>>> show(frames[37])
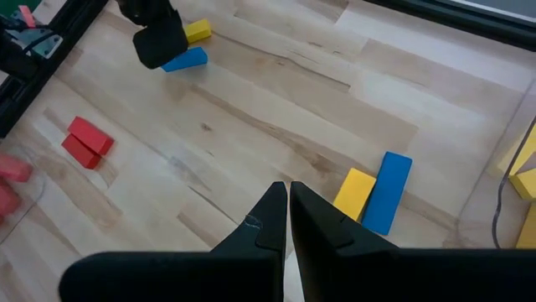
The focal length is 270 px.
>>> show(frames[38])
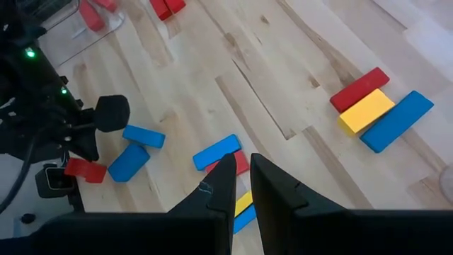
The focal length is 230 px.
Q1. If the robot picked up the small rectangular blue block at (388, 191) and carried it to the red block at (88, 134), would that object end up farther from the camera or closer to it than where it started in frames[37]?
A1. Farther

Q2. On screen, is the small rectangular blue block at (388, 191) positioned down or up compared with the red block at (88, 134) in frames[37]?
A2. Down

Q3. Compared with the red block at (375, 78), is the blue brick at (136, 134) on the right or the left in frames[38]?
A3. Left

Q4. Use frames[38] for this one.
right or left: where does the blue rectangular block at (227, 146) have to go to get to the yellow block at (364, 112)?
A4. Right

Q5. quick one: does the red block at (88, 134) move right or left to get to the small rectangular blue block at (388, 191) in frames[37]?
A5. Right

